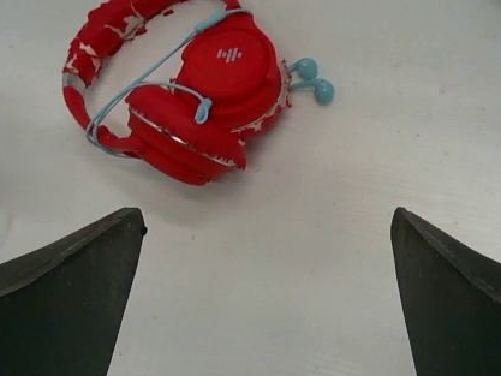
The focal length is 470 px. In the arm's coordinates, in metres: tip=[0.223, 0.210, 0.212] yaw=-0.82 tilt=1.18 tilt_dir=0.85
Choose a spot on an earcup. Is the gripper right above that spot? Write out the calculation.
Earcup: at (192, 151)
Where the gripper would land: (342, 268)
Gap right in the picture ≈ -0.087 m
Gap up in the picture ≈ 0.071 m
Picture right, in the arm's axes = (cos(yaw), sin(yaw)) = (cos(-0.82), sin(-0.82)) = (0.682, -0.731)
Picture up, in the arm's axes = (-sin(yaw), cos(yaw)) = (0.731, 0.682)
Move = gap right · picture right + gap up · picture up = -0.087 · (0.682, -0.731) + 0.071 · (0.731, 0.682) = (-0.007, 0.112) m
Target = tip + move = (0.223, 0.210) + (-0.007, 0.112) = (0.216, 0.322) m
Length of the move = √((-0.007)² + 0.112²) = 0.112 m
Lined up (within 0.02 m)? 0.112 ≥ 0.02, so no
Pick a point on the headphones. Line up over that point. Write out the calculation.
Headphones: at (192, 121)
Where the gripper would land: (342, 268)
Gap right in the picture ≈ -0.084 m
Gap up in the picture ≈ 0.088 m
Picture right, in the arm's axes = (cos(yaw), sin(yaw)) = (cos(-0.82), sin(-0.82)) = (0.682, -0.731)
Picture up, in the arm's axes = (-sin(yaw), cos(yaw)) = (0.731, 0.682)
Move = gap right · picture right + gap up · picture up = -0.084 · (0.682, -0.731) + 0.088 · (0.731, 0.682) = (0.007, 0.121) m
Target = tip + move = (0.223, 0.210) + (0.007, 0.121) = (0.230, 0.331) m
Length of the move = √(0.007² + 0.121²) = 0.121 m
Lined up already (within 0.02 m)? 0.121 ≥ 0.02, so no
